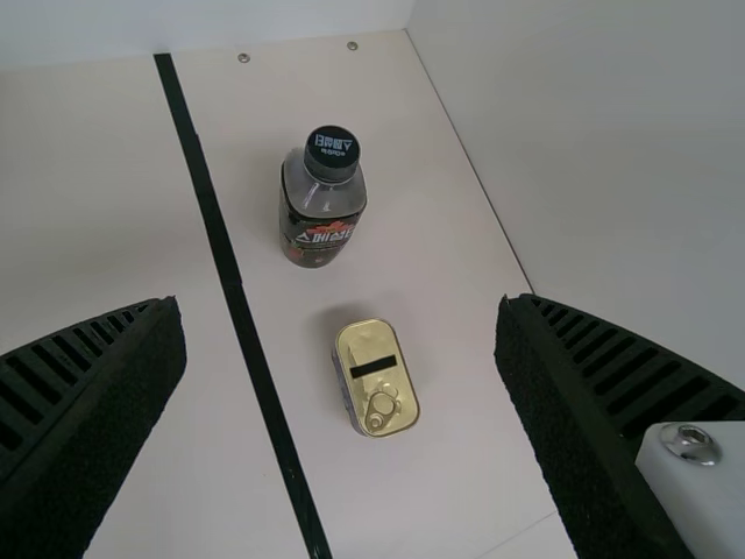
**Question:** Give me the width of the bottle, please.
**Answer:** approx. 6.8cm

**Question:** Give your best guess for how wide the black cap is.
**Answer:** approx. 3.9cm

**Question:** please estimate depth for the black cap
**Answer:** approx. 33.0cm

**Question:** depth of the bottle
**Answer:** approx. 35.0cm

